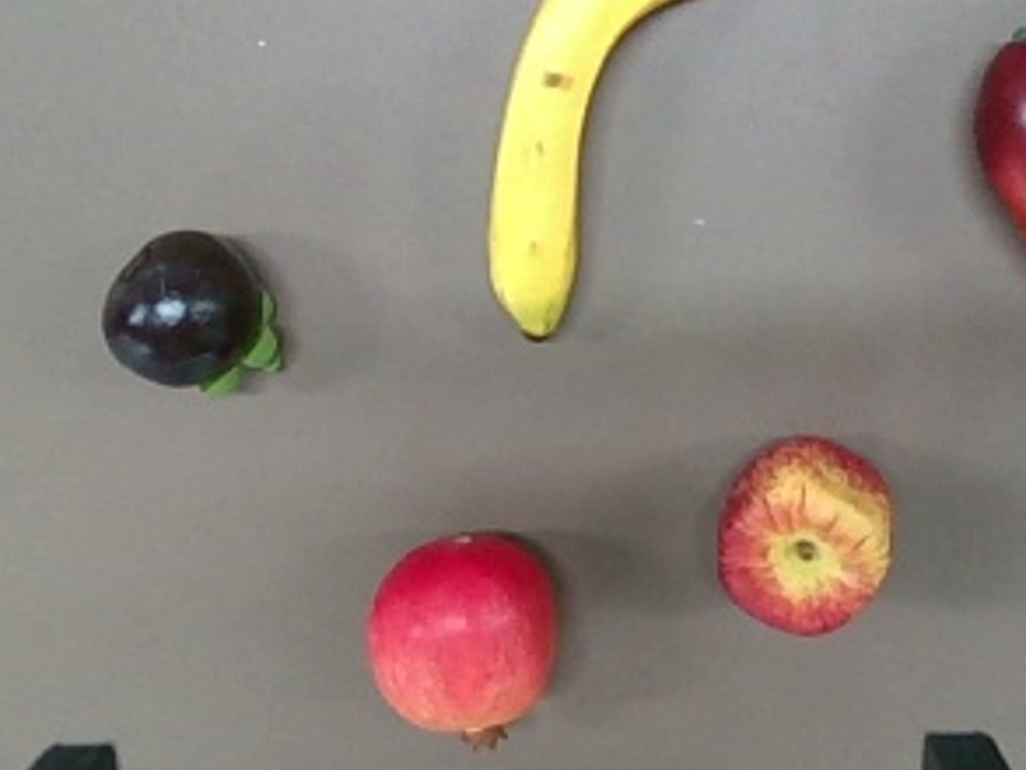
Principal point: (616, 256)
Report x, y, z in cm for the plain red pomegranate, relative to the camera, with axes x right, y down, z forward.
[-6.0, 14.4, 52.5]
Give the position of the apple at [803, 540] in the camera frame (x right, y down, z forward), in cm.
[7.0, 10.6, 50.8]
